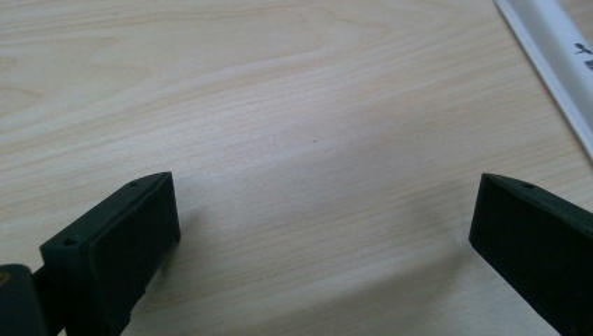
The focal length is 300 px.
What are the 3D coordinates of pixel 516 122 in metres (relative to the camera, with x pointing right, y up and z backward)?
(0.087, 0.018, -0.119)

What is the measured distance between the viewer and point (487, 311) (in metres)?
0.09

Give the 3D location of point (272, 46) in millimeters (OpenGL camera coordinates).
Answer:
(-10, 51, -128)

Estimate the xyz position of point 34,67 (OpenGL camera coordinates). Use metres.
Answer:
(-0.104, 0.040, -0.120)

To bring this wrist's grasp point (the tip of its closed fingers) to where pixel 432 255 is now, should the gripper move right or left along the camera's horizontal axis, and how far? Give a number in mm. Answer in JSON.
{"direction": "right", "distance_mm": 35}

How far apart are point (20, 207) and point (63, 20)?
83 mm

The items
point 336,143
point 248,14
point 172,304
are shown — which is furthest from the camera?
point 248,14

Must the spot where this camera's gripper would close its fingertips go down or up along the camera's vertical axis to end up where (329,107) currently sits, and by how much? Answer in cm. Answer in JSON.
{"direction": "up", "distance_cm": 3.1}

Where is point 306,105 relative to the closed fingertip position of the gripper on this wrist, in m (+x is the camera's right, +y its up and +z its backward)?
(-0.006, 0.032, -0.004)

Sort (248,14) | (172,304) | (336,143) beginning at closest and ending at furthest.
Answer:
(172,304) → (336,143) → (248,14)

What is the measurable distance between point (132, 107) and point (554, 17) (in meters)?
0.18

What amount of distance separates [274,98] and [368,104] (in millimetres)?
37

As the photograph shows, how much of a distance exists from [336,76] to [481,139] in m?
0.06

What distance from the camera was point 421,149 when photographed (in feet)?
0.37

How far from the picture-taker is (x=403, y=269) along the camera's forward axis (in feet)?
0.32

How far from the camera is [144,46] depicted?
12.6 centimetres

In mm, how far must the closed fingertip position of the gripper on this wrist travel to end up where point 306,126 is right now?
24

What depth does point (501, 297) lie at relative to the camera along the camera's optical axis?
91mm

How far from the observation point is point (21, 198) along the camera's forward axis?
0.10 meters

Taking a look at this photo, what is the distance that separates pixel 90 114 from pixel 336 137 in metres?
0.09

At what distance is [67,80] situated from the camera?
0.388 feet

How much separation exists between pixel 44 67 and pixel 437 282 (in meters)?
0.17

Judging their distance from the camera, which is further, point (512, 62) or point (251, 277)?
point (512, 62)

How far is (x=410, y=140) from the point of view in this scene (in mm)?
114

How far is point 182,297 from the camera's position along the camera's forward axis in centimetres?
9.1

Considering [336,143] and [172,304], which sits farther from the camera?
[336,143]

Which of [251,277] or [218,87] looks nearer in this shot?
[251,277]
